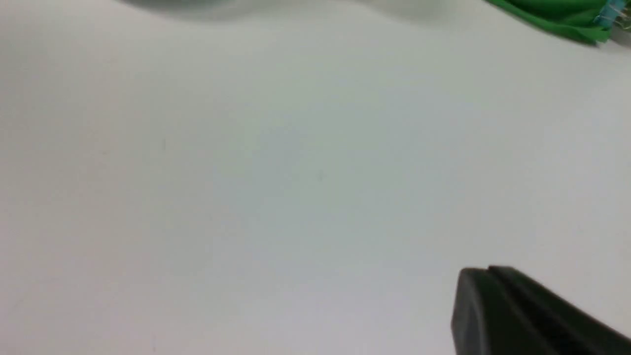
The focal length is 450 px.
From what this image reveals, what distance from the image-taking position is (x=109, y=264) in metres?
0.249

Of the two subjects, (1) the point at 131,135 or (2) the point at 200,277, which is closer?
(2) the point at 200,277

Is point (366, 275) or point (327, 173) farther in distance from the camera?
point (327, 173)

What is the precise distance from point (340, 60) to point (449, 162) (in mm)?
134

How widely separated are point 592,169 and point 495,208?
13.3 centimetres

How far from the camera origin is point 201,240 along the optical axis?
0.272 m

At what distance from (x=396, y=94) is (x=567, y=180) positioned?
170 millimetres

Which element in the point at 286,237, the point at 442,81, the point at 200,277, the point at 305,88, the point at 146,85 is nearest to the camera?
the point at 200,277

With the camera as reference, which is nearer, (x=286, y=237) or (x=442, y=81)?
(x=286, y=237)

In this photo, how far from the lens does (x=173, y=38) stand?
364 millimetres

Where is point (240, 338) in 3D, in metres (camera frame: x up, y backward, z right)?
(-0.084, -0.246, -0.046)

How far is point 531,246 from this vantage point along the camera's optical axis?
0.344 m

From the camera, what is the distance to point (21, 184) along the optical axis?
10.30 inches

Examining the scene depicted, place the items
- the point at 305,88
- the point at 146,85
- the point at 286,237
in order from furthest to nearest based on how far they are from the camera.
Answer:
1. the point at 305,88
2. the point at 146,85
3. the point at 286,237

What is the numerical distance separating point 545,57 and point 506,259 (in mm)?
291

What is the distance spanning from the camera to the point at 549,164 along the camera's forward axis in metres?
0.406

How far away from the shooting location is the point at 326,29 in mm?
426

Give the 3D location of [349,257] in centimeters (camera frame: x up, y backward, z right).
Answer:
(-4.7, -29.4, 1.6)

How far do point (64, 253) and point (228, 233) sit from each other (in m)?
0.089

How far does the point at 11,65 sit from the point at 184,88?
11.4 cm

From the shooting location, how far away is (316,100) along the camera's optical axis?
0.369 meters

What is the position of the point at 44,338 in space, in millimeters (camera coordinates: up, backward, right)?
(-75, -220, -138)

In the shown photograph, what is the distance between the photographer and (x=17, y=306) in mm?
225
